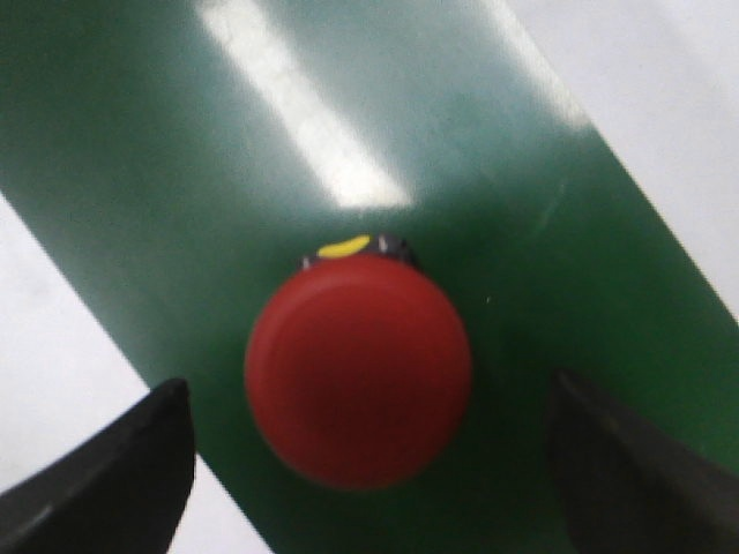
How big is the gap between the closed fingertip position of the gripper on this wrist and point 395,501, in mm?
67

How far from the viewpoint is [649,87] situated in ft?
0.757

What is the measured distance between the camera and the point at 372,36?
0.164 m

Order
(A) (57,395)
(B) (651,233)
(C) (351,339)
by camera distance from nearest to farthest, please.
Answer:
1. (C) (351,339)
2. (B) (651,233)
3. (A) (57,395)

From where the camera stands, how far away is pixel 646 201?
0.163 m

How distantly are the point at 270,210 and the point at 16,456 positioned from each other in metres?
0.178

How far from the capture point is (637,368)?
0.544ft

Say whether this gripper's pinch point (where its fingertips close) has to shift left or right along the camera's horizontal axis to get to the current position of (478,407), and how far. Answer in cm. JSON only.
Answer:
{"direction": "right", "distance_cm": 3.0}

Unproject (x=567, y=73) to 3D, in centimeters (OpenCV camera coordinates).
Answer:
(8.1, -7.7, 23.0)

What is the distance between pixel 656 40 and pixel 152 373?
0.742ft

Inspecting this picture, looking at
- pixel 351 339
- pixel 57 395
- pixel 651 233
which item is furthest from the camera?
pixel 57 395

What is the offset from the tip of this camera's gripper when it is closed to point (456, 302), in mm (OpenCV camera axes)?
(24, -20, 51)

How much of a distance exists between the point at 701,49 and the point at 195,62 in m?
0.198

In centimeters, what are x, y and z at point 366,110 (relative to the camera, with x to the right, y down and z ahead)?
(0.0, -4.5, 16.5)

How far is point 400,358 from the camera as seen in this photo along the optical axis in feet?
0.375

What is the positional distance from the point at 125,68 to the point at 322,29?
0.194 ft

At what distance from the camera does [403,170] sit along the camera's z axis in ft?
0.543

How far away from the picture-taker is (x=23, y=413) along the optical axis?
0.248 metres

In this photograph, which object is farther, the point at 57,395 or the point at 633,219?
the point at 57,395

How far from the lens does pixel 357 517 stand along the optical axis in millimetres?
171

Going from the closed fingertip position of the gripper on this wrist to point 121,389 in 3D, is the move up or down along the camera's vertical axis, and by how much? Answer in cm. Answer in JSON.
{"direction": "down", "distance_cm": 2.2}

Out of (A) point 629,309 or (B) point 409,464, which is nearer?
(B) point 409,464

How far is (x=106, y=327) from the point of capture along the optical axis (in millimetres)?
172

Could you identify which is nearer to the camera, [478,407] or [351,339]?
[351,339]

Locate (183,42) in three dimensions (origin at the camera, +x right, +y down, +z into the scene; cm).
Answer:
(-5.3, -6.5, 16.7)
